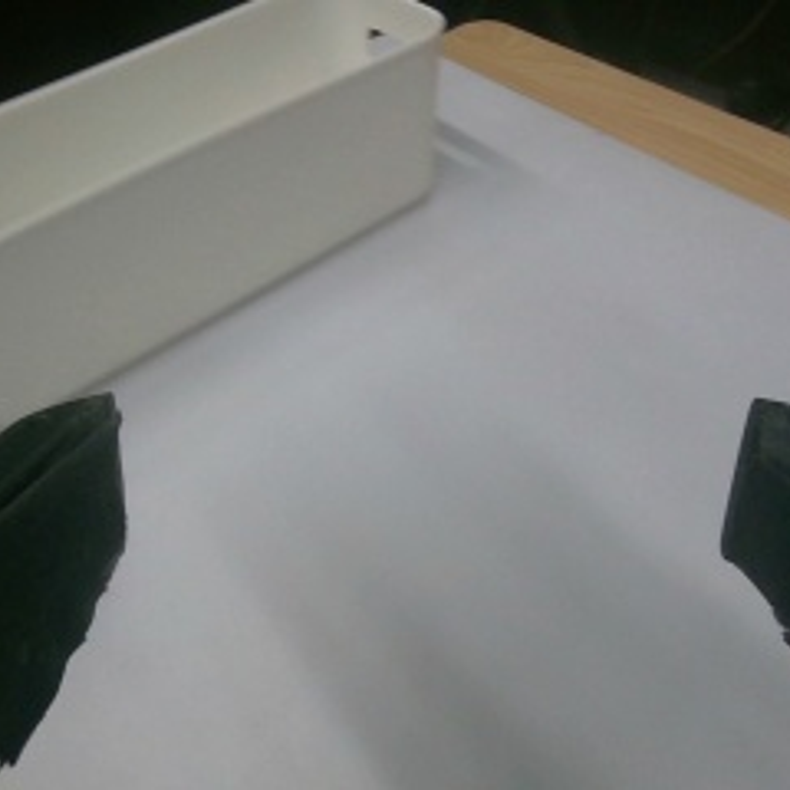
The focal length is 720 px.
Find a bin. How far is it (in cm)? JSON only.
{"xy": [153, 182], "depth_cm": 28.1}
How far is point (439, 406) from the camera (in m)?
0.31
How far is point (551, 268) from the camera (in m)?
0.36
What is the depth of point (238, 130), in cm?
29.1
